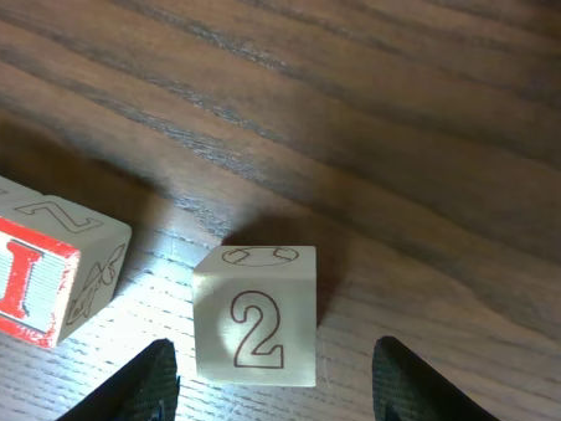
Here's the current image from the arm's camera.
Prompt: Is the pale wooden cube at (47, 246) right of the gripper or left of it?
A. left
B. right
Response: A

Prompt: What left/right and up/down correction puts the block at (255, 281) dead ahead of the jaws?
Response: left by 0.3 centimetres and up by 1.8 centimetres

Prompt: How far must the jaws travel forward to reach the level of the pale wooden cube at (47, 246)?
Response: 1.5 centimetres

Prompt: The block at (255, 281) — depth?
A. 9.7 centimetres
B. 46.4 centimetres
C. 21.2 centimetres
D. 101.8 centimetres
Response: A

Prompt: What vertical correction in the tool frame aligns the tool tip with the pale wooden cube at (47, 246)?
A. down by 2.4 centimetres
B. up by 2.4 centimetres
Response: B

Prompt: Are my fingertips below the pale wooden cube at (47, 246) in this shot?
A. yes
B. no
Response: A

